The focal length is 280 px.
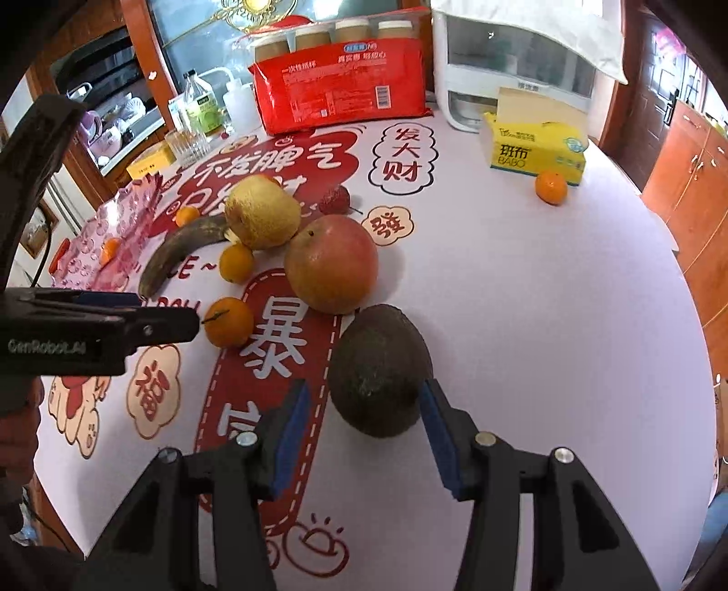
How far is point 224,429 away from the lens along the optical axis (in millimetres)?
170

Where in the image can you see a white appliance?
[514, 64]

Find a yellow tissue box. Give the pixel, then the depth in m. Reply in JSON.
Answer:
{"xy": [535, 148], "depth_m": 0.244}

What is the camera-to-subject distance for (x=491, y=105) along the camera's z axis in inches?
11.31

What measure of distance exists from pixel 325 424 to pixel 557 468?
0.457 feet

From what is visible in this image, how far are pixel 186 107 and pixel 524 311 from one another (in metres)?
0.76

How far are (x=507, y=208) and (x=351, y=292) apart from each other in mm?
199

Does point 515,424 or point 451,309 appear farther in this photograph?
point 451,309

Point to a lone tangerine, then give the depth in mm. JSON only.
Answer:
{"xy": [551, 187], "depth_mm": 234}

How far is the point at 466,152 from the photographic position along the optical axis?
1.039 feet

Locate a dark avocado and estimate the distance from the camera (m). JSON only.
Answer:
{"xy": [380, 371], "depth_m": 0.130}

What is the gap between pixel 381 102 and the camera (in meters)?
0.36

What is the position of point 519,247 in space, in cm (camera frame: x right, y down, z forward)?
(14.2, -6.1, 22.3)

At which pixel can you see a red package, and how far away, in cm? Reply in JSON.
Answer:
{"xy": [341, 93], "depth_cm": 34.7}

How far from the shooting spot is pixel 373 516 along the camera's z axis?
13.4cm

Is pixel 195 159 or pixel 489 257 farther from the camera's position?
pixel 195 159

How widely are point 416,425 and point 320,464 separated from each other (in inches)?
2.56

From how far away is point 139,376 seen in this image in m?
0.20

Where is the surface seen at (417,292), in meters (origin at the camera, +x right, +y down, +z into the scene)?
(0.040, -0.015, 0.211)

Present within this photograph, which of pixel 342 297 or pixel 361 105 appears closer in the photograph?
pixel 342 297

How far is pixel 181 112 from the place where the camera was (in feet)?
1.43

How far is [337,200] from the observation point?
0.25 meters
